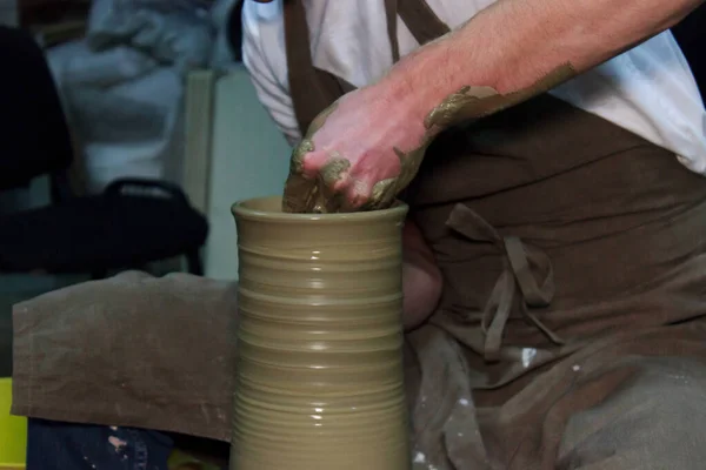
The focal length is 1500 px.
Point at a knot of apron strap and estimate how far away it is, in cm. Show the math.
Location: (507, 279)
Endpoints: (464, 205), (557, 343)
Size in the image = √((557 - 464)² + (343 - 205)²) = 166 px
True size ≈ 18.1 cm
Distance = focal length · true size / size in the image = 1500 · 18.1 / 166 = 163.6 cm
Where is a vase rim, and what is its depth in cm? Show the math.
Location: (278, 215)
Endpoints: (231, 208), (403, 215)
Size in the image = √((403 - 231)² + (215 - 208)²) = 172 px
True size ≈ 15.9 cm
Distance = focal length · true size / size in the image = 1500 · 15.9 / 172 = 138.7 cm
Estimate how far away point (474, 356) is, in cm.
168.8
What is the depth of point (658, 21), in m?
1.373
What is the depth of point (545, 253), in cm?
162.9
